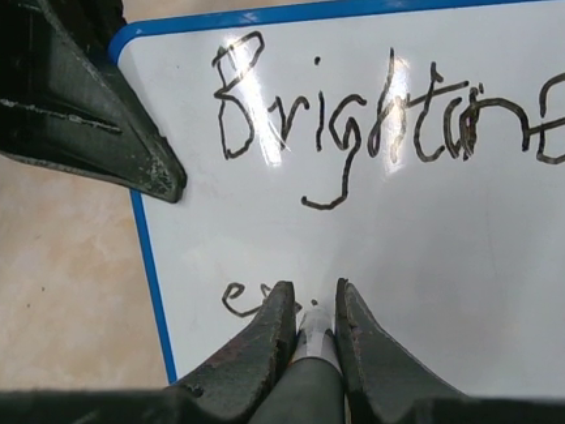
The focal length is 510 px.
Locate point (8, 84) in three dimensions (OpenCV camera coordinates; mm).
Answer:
(-109, -51, 216)

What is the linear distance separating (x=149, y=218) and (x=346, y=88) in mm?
112

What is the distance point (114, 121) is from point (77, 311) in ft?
0.66

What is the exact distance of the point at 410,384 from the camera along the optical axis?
0.07 m

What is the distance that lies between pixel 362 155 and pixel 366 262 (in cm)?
4.2

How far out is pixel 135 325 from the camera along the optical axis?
0.35 metres

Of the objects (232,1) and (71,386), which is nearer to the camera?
(71,386)

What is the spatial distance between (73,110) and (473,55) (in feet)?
0.53

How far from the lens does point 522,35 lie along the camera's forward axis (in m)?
0.15

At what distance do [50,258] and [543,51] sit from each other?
0.37m

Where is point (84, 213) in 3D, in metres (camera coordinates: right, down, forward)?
(-0.149, 0.001, 0.403)

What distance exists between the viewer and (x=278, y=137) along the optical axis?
0.644ft

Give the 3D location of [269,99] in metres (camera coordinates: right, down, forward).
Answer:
(-0.005, -0.042, 0.193)

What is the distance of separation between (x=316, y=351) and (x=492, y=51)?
10.8 cm

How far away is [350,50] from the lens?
17.3cm

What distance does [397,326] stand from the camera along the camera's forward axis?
0.650ft

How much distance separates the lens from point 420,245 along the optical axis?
0.601 ft

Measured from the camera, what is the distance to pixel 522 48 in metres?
0.15

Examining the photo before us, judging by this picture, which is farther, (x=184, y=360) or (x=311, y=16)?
(x=184, y=360)

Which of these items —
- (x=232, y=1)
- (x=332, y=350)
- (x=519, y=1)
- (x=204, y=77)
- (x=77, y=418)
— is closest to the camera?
(x=77, y=418)

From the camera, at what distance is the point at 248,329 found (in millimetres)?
111

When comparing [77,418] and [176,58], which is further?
[176,58]

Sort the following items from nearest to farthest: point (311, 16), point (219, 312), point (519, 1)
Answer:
1. point (519, 1)
2. point (311, 16)
3. point (219, 312)
